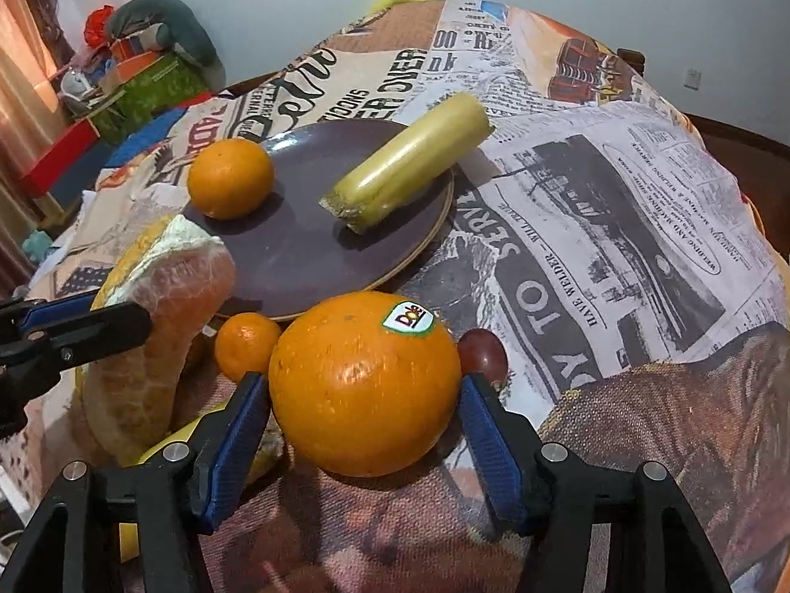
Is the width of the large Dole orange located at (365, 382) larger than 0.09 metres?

no

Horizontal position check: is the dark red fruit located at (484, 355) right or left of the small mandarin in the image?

right

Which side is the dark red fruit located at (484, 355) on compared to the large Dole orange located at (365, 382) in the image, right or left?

right

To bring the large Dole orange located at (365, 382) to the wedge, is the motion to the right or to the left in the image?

left

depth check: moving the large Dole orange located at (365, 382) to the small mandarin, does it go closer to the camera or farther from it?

farther

